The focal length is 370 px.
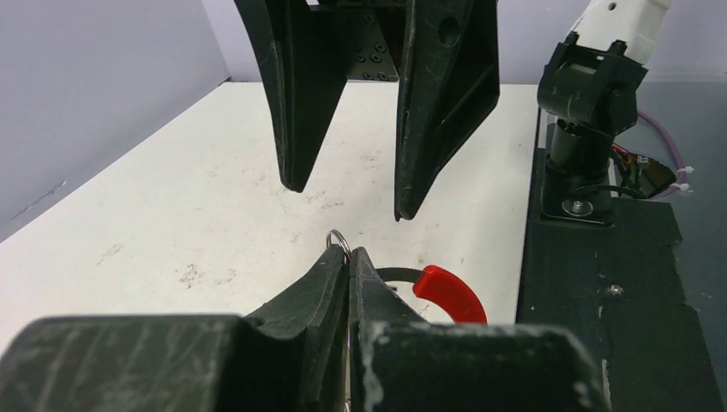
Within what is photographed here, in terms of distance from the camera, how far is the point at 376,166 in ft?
1.753

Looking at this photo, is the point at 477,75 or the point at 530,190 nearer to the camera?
the point at 477,75

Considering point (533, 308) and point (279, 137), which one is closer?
point (279, 137)

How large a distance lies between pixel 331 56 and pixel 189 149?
55.2cm

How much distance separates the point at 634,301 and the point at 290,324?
360 mm

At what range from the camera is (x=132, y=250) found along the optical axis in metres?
0.480

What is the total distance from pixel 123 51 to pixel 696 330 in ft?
3.034

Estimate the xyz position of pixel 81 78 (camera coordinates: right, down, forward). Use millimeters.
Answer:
(-493, -232, 644)

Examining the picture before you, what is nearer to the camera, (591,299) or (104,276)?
(591,299)

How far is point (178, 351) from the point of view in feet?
0.102

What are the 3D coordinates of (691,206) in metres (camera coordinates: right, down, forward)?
(0.351, -0.005, 0.389)

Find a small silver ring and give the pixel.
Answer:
[340,240]

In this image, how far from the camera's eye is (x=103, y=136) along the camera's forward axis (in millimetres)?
699

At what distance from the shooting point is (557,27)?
62.9 cm

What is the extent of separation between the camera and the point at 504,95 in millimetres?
634

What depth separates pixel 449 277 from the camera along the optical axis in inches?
6.61

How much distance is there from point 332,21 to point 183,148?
1.893 ft

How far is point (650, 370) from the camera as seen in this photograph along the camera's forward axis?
0.914 ft

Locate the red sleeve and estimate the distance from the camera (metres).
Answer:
(447, 292), 0.170 metres
